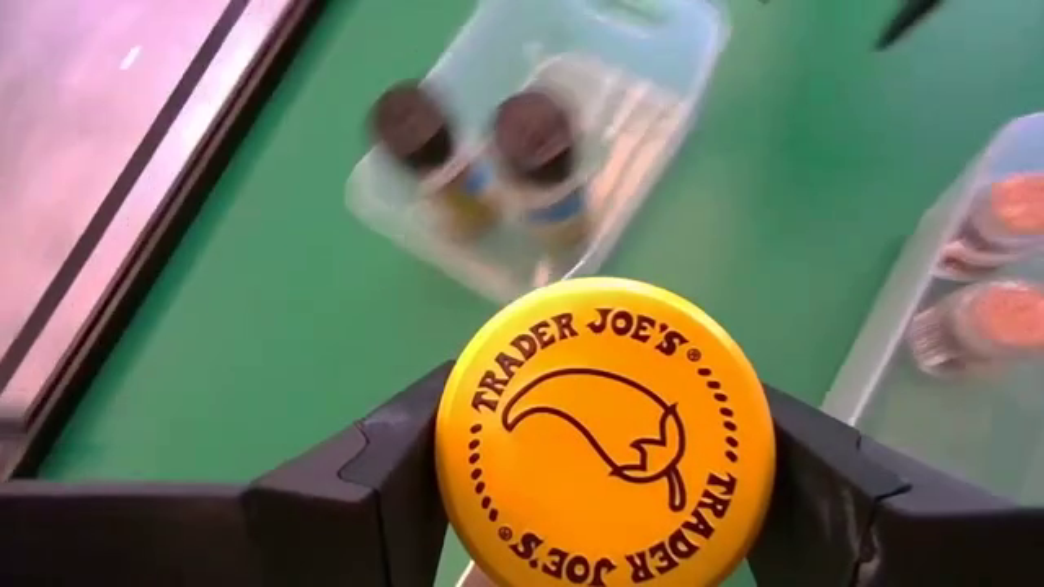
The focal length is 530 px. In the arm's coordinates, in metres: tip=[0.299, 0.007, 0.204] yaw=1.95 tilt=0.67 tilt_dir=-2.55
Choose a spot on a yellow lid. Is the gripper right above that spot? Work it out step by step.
Yellow lid: pixel (607, 449)
Where the gripper would land: (575, 391)
Error right in the picture ~ 0.007 m
Error up in the picture ~ -0.013 m
Picture right, in the arm's axes = (cos(yaw), sin(yaw)) = (cos(1.95), sin(1.95)) = (-0.370, 0.929)
Picture up, in the arm's axes = (-sin(yaw), cos(yaw)) = (-0.929, -0.370)
Move = error right * picture right + error up * picture up = 0.007 * (-0.370, 0.929) + (-0.013) * (-0.929, -0.370) = (0.009, 0.011) m
Target = tip + move = (0.299, 0.007) + (0.009, 0.011) = (0.308, 0.018) m
Distance to move = sqrt(0.009**2 + 0.011**2) = 0.014 m
Lined up (within 0.02 m)? 0.014 < 0.02, so yes
